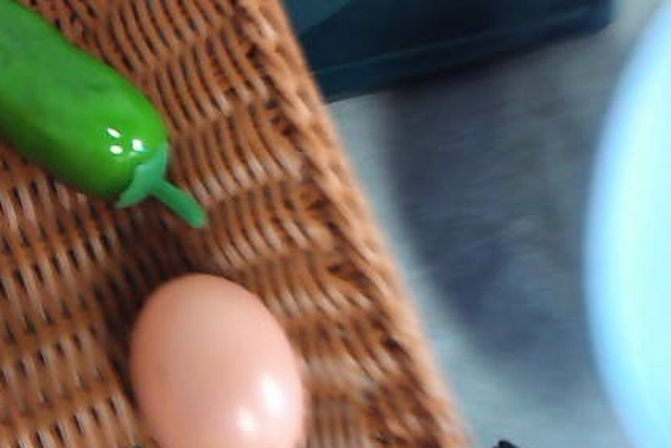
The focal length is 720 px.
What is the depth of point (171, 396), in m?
0.186
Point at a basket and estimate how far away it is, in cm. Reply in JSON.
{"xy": [24, 279], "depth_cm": 20.0}
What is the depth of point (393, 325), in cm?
20.2
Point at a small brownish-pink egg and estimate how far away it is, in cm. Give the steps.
Position in the image: (214, 369)
Edges: (143, 414), (295, 353)
Size in pixels = sqrt((295 - 143)^2 + (414 - 353)^2) = 164 px
True size ≈ 4.4 cm
Depth = focal length * true size / size in pixels = 720 * 4.4 / 164 = 19.3 cm
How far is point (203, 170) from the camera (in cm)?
21.2
